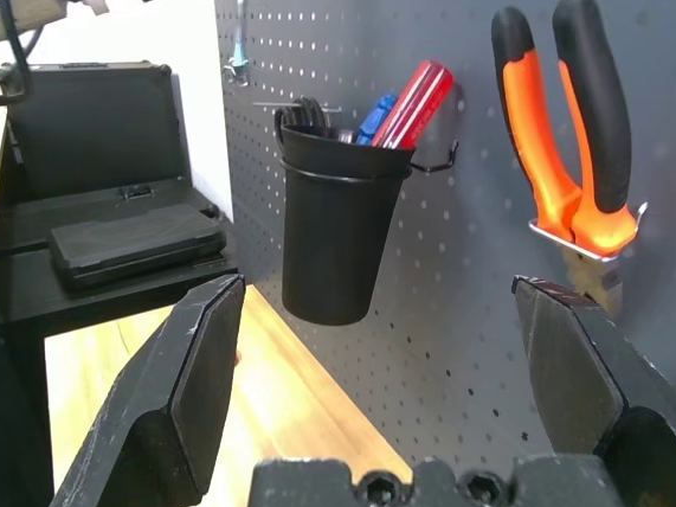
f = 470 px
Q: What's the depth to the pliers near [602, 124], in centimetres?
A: approximately 16.6 cm
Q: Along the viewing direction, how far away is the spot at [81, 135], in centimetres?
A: approximately 141.9 cm
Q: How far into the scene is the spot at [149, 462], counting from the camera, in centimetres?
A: approximately 7.9 cm
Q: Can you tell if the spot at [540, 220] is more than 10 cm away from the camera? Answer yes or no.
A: yes
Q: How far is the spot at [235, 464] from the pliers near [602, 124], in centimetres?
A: approximately 41.3 cm
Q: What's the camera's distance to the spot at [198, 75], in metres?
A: approximately 1.204 m
